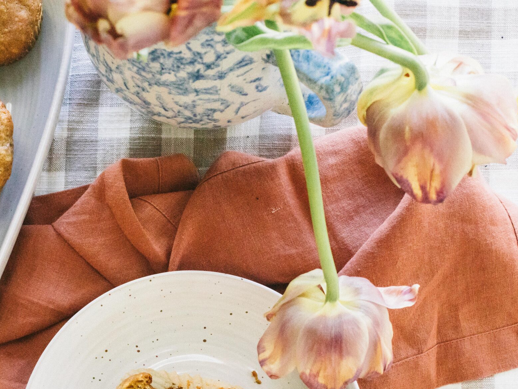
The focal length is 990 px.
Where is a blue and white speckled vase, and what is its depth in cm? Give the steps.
Pixel: (224, 82)
Endpoints: (98, 72), (360, 90)
Size in pixels = √((360 − 98)² + (90 − 72)²) = 263 px
Actual size ≈ 13.6 cm
Depth = focal length × actual size / size in pixels = 990 × 13.6 / 263 = 51.2 cm
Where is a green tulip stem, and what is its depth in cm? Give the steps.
Pixel: (310, 171)
Endpoints: (284, 49), (335, 299)
Size in pixels = √((335 − 284)² + (299 − 49)²) = 255 px
Actual size ≈ 10.7 cm
Depth = focal length × actual size / size in pixels = 990 × 10.7 / 255 = 41.5 cm
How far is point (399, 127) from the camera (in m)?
0.40
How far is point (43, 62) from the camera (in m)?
0.63
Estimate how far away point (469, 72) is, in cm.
41.3
